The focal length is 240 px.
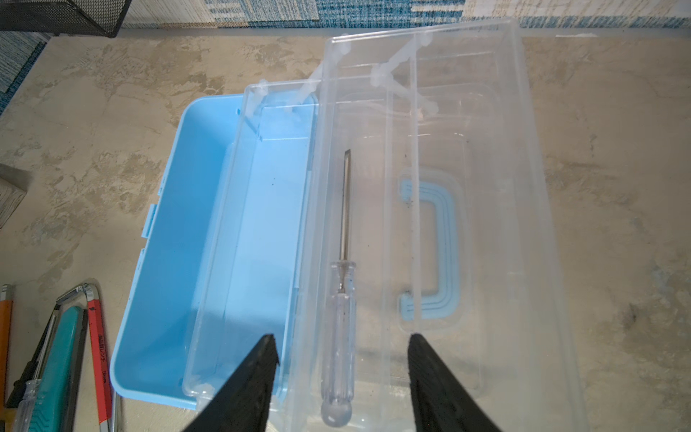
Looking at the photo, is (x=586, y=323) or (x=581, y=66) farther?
(x=581, y=66)

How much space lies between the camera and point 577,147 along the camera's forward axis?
0.25 meters

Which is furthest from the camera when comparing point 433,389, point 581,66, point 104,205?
point 104,205

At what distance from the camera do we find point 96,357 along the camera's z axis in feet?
0.90

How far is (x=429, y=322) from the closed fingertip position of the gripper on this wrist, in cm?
16.5

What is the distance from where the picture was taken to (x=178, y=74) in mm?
399

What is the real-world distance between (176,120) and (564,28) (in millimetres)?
541

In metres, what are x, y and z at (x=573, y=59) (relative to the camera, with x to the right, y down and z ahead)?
(0.265, -0.164, 0.278)

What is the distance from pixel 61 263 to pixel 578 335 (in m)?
0.60

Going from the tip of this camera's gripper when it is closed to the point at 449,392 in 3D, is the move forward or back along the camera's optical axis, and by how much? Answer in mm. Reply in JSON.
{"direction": "back", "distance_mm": 28}

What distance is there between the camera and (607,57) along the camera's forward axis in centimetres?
27.1

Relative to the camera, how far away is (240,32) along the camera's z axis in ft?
1.31

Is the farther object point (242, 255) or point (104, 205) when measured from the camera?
point (104, 205)

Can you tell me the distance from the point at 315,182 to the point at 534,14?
1.244 feet

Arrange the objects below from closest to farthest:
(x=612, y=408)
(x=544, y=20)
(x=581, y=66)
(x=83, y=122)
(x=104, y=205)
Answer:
(x=612, y=408)
(x=581, y=66)
(x=544, y=20)
(x=104, y=205)
(x=83, y=122)

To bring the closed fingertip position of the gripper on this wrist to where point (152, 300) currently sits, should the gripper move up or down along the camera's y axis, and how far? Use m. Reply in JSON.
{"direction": "down", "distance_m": 0.027}

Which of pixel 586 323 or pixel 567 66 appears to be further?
pixel 567 66

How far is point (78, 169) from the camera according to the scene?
37.9 cm

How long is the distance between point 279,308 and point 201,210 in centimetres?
14.0

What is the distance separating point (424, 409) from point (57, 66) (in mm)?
775

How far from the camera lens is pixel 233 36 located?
0.40 metres

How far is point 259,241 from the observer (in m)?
0.28

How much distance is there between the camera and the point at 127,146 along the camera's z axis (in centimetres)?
37.3

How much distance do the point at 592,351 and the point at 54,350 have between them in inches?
21.78

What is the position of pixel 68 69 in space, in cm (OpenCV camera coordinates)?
(-52.0, -25.6, 46.3)

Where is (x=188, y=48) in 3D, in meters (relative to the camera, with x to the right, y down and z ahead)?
(-0.260, -0.261, 0.413)

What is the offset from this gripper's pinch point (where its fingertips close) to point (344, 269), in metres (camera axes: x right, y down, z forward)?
(0.003, -0.021, 0.044)
